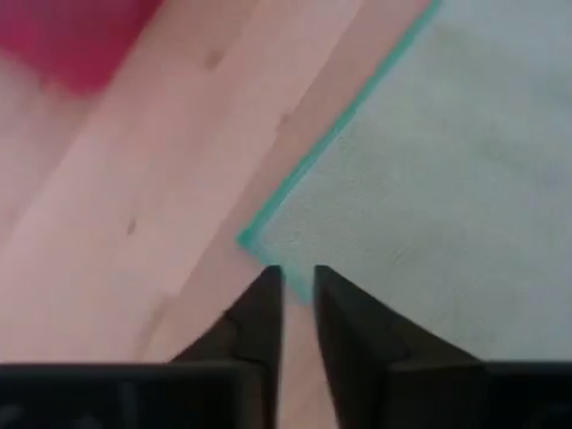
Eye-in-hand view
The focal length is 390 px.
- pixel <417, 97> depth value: 16.9 cm
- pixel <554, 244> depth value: 14.8 cm
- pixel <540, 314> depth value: 14.4 cm
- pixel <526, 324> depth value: 14.4 cm
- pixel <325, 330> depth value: 9.1 cm
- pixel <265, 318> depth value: 7.3 cm
